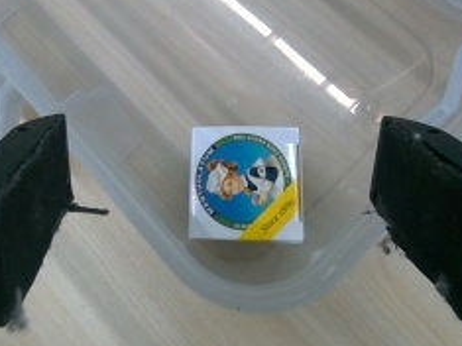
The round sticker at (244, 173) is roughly 4 centimetres across.
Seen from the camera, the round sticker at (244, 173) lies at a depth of 17 centimetres.
